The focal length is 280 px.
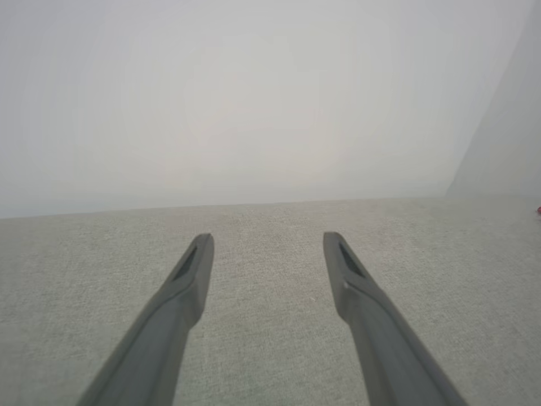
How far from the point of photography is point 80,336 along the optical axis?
192 mm

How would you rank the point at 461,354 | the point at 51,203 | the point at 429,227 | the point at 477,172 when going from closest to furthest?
the point at 461,354 < the point at 429,227 < the point at 51,203 < the point at 477,172

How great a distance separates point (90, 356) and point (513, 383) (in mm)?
291

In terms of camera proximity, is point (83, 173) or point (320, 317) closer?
point (320, 317)

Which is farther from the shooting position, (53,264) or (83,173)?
(83,173)

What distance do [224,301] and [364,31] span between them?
459 mm

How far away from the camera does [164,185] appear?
0.509 m

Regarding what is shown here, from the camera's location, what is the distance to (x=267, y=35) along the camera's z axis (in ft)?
1.341

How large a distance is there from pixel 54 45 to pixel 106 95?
0.282 feet

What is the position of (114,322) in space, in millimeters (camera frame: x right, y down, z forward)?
(-115, 88, 203)

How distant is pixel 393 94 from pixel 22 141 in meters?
0.640

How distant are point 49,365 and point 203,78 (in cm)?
39.6

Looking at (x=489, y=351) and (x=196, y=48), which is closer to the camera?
(x=489, y=351)

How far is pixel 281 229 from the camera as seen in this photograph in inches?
12.51

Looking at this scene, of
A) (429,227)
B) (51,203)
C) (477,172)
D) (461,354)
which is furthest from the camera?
(477,172)

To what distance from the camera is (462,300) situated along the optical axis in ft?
0.801

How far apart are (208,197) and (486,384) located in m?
0.471

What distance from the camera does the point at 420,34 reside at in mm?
464

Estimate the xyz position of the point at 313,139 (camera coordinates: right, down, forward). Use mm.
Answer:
(82, -123, 536)

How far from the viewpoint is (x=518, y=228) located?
0.364m

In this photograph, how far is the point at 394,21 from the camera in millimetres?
440

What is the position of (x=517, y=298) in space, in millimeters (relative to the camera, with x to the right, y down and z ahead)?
(233, 90, 253)

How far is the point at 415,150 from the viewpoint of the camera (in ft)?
2.017
